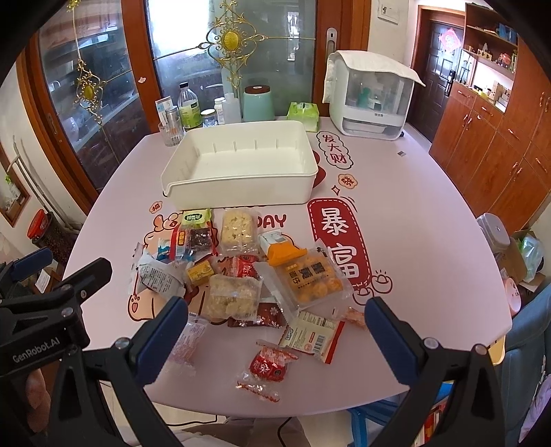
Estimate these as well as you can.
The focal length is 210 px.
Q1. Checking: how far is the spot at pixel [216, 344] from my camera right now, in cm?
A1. 27.9 cm

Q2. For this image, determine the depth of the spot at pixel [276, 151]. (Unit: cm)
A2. 55.9 cm

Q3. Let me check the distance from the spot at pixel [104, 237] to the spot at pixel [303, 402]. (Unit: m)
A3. 0.551 m

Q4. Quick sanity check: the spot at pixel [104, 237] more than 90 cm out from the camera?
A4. No

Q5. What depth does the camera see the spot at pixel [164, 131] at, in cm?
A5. 59.9 cm

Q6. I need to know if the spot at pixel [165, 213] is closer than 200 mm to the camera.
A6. No

